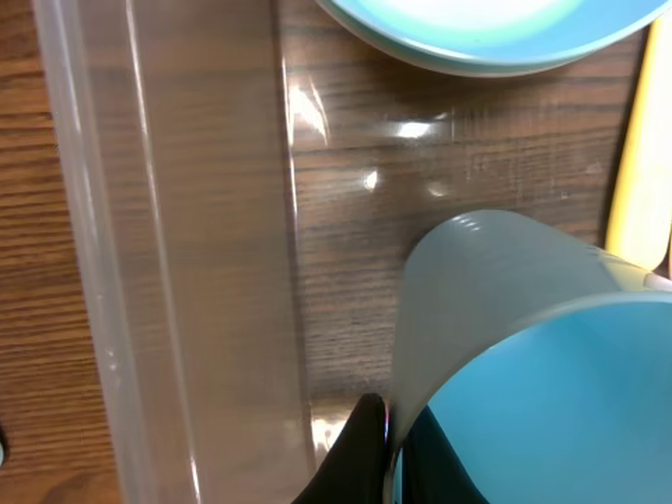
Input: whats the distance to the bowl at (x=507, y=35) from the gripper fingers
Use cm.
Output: About 11.7 centimetres
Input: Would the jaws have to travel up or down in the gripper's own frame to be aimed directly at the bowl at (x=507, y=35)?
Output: Up
